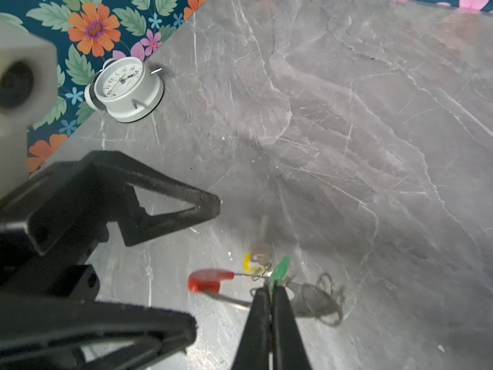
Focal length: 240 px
Q: Would the alarm clock be too wide for fingers opened to 3 inches?
A: Yes
Q: Using the wrist camera's axes, express the position of the alarm clock at pixel x=124, y=88 relative to the small yellow tag at pixel x=247, y=260 as left/right, up/down and forward/back distances. Roughly is fine.
A: 9 inches left, 9 inches up and 6 inches forward
